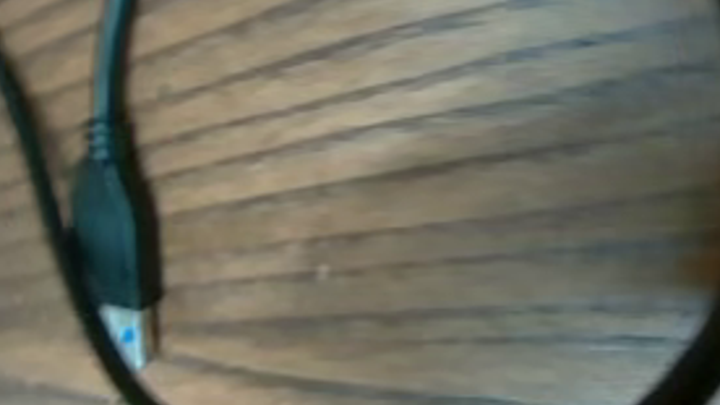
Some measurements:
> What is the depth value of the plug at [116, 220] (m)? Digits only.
0.162
